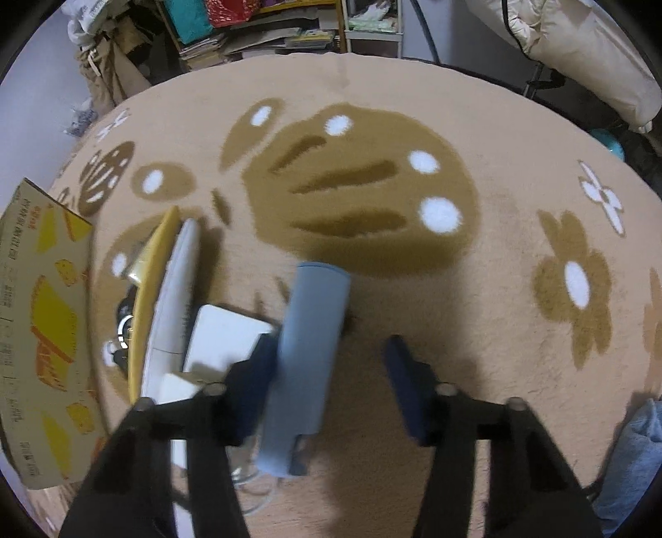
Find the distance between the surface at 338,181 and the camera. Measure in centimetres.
16.0 centimetres
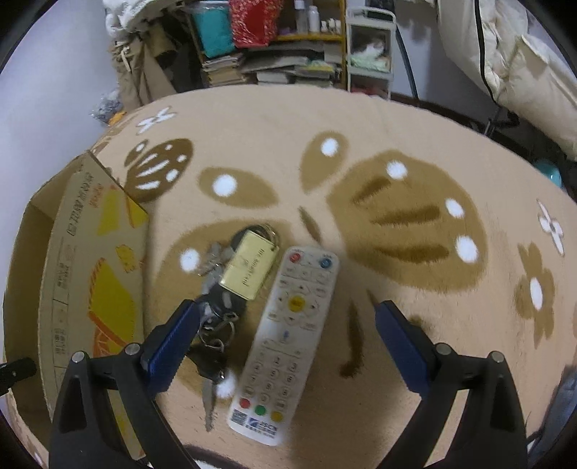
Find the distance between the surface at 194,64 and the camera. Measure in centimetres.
81.0 centimetres
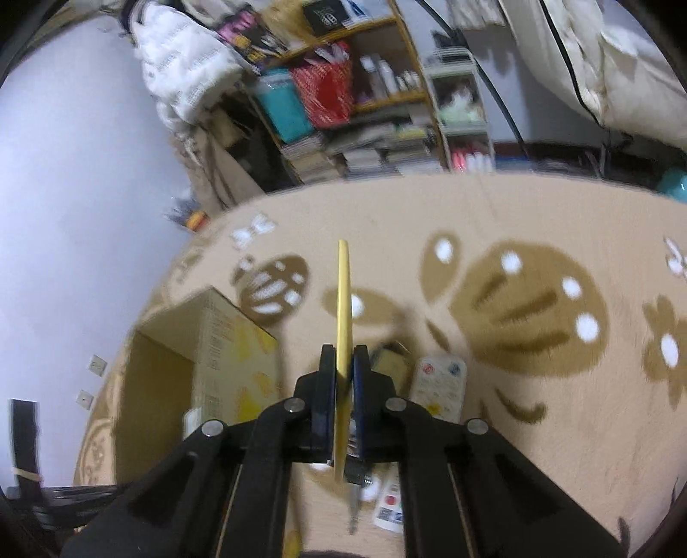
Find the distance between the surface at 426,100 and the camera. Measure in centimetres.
73.9 centimetres
